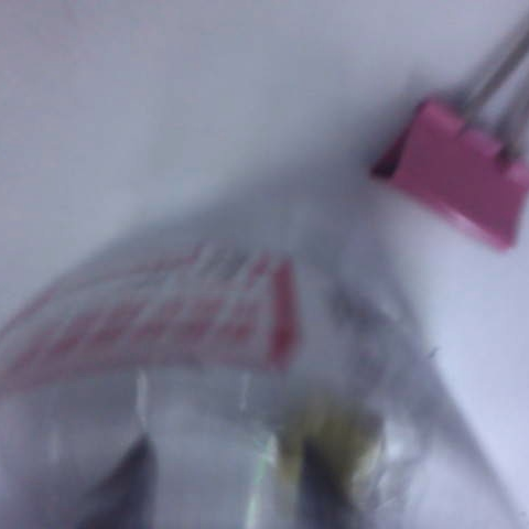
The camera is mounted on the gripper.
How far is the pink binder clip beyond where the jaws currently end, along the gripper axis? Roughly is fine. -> 0.02 metres.
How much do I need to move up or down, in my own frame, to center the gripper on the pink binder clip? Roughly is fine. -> Up 0.05 metres.
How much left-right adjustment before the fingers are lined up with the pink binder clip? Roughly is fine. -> Right 0.04 metres.
